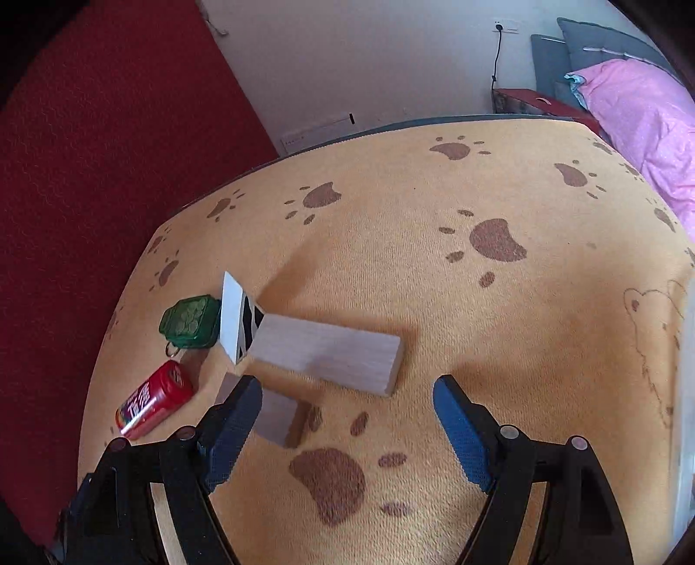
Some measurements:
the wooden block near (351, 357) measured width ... 2.9 centimetres
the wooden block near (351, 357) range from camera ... 13.3 centimetres
